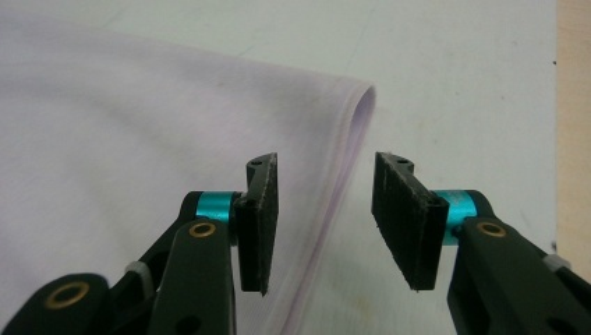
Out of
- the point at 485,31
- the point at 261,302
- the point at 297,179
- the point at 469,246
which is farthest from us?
the point at 485,31

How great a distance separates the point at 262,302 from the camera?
0.131 m

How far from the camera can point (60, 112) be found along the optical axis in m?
0.200

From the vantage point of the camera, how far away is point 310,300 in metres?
0.130

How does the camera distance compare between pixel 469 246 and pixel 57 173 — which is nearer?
pixel 469 246

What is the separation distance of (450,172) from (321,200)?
0.226 ft

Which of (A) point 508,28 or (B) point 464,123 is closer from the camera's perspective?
(B) point 464,123

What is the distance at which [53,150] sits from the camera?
184 millimetres

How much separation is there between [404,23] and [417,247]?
0.653 feet

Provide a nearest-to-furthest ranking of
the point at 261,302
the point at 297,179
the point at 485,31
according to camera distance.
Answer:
the point at 261,302, the point at 297,179, the point at 485,31

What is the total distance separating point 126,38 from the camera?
23.8cm

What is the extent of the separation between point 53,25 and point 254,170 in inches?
11.01

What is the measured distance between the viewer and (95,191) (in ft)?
0.546

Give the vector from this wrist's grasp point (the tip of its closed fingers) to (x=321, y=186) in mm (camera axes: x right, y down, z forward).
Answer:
(5, 3, 44)

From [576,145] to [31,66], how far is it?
364mm

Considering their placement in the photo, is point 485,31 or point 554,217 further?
point 485,31

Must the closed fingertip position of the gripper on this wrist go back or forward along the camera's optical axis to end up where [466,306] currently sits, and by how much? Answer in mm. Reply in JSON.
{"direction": "back", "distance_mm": 46}

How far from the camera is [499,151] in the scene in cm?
16.0

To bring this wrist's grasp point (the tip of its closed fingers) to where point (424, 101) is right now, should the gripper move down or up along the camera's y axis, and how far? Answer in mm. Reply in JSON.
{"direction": "up", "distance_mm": 46}

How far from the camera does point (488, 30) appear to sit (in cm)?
21.0

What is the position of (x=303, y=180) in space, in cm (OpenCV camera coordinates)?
(0.4, 0.7, 16.0)

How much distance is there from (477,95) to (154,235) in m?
0.198

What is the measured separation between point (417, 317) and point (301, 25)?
0.203 meters

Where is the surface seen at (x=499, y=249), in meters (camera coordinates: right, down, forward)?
(0.042, 0.017, 0.061)

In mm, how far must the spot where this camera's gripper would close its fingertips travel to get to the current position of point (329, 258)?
44

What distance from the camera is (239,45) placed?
22.1 centimetres

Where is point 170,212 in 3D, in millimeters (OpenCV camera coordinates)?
(-64, 24, 156)
